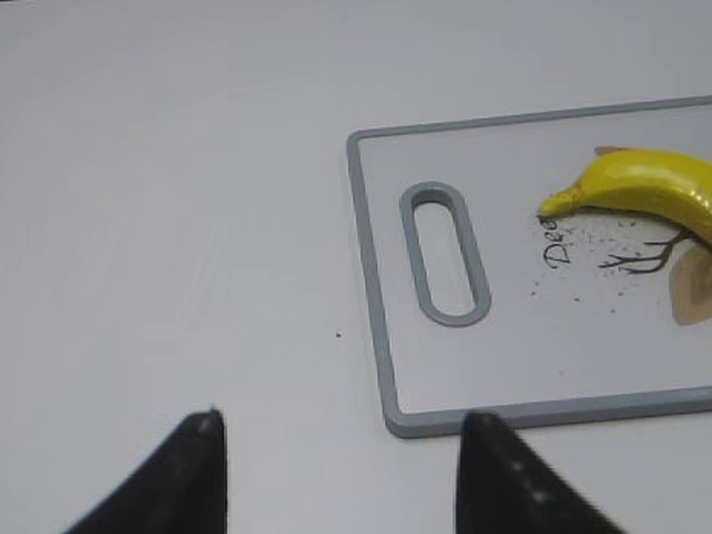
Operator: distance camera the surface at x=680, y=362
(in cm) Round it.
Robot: 39 cm
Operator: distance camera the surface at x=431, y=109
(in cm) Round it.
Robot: 54 cm
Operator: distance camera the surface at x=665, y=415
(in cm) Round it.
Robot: 38 cm
